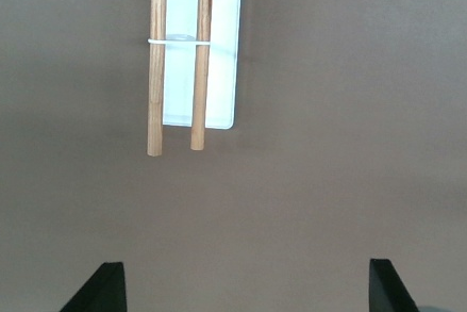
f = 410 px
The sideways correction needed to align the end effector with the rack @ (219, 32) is 6.2 centimeters to the left.
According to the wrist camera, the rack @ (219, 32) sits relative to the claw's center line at 13.2 centimeters up.
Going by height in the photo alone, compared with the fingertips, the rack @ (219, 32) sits higher.
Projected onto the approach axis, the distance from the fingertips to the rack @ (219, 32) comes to 37.9 centimeters.
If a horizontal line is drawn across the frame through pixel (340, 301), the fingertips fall above it.
